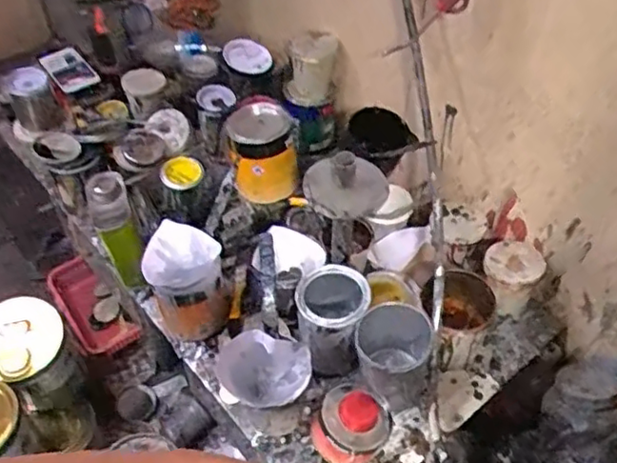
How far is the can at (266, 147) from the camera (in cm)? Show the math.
Edges: (261, 101), (261, 204)
Actual span ≈ 17.0 cm
Apparent span = 204 - 101 = 103 px
Focal length ≈ 640 px
Depth = focal length × actual span / apparent span = 640 × 17.0 / 103 = 105.6 cm
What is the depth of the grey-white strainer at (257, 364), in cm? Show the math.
Edges: (214, 368), (312, 368)
Actual span ≈ 13.3 cm
Apparent span = 312 - 214 = 98 px
Depth = focal length × actual span / apparent span = 640 × 13.3 / 98 = 86.9 cm
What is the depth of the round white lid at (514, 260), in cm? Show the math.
Edges: (482, 263), (546, 263)
Actual span ≈ 10.0 cm
Apparent span = 546 - 482 = 64 px
Depth = focal length × actual span / apparent span = 640 × 10.0 / 64 = 100.0 cm
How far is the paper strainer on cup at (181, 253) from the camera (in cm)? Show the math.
Edges: (143, 253), (221, 253)
Actual span ≈ 11.2 cm
Apparent span = 221 - 143 = 78 px
Depth = focal length × actual span / apparent span = 640 × 11.2 / 78 = 91.9 cm
